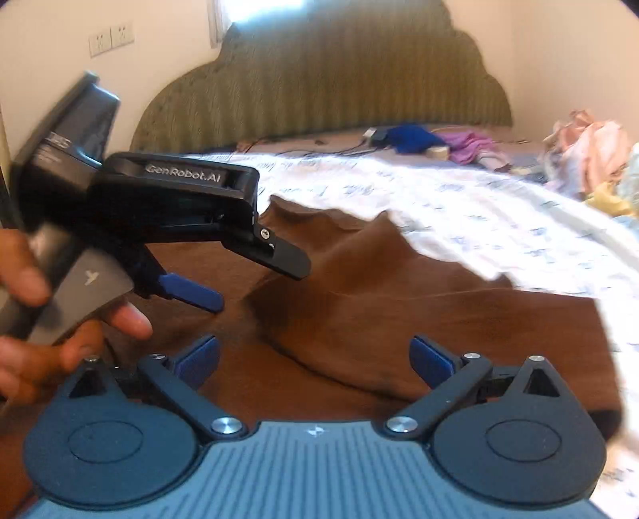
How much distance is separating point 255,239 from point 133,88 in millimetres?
1027

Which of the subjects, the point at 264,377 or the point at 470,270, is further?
the point at 470,270

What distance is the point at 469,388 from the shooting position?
69mm

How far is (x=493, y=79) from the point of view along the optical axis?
1.267m

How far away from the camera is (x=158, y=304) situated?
0.797ft

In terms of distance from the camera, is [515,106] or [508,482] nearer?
[508,482]

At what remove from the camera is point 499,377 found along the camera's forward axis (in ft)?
0.253

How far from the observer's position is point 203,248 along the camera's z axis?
31.9 centimetres

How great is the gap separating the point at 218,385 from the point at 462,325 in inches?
6.70

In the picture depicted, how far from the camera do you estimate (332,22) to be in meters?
0.844

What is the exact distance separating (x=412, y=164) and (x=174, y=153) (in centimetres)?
76.3

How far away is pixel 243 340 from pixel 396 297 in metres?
0.124

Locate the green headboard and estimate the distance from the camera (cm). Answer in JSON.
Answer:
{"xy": [320, 80], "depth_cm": 95.9}

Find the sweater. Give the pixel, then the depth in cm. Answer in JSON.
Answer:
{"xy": [399, 303], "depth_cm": 22.5}

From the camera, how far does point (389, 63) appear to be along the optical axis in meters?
1.017

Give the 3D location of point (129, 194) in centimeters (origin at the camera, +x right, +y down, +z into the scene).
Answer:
(-7.7, -3.1, 10.4)

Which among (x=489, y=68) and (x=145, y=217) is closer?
(x=145, y=217)

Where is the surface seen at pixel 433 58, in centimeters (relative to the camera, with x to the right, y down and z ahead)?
(55.8, -99.5, 107.3)

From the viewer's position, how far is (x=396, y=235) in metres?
0.280
